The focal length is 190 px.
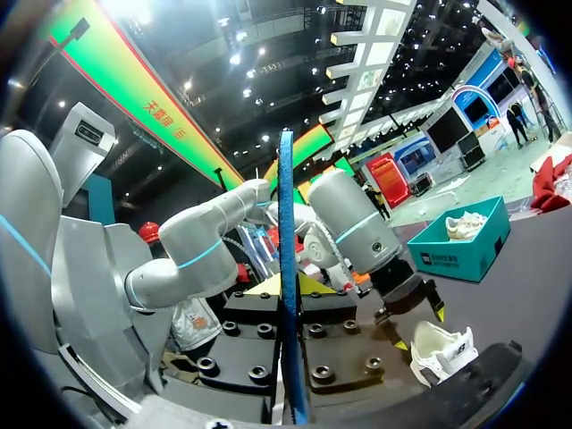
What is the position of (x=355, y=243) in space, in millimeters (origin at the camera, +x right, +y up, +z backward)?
(108, -60, -287)

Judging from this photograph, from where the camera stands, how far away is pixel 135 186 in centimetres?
567.1

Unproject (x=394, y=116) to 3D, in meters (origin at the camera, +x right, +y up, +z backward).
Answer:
(5.384, 4.534, -7.733)

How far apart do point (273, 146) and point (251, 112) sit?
2.203 m

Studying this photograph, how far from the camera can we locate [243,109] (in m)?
5.867

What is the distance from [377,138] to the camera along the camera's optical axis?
28.261ft

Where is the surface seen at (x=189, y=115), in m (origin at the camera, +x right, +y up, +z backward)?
(-2.873, 2.621, -4.501)

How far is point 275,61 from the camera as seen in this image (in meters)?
4.565

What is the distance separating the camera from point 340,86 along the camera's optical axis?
6236mm

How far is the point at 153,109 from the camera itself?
365.6 centimetres

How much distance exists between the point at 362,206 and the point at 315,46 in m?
6.523

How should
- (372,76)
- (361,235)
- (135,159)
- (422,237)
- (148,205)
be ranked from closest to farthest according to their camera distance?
1. (361,235)
2. (422,237)
3. (135,159)
4. (372,76)
5. (148,205)

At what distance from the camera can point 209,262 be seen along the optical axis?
338 mm

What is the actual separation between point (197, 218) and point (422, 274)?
80.5cm

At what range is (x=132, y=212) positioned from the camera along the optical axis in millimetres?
6152

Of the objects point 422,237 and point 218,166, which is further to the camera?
point 218,166

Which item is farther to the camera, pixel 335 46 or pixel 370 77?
pixel 370 77

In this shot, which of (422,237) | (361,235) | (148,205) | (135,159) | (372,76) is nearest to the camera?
(361,235)

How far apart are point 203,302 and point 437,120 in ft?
26.672

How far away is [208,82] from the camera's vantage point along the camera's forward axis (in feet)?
14.435

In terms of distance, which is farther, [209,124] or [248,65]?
[209,124]

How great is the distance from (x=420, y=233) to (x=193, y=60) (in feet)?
19.359

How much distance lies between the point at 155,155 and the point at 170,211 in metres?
2.489
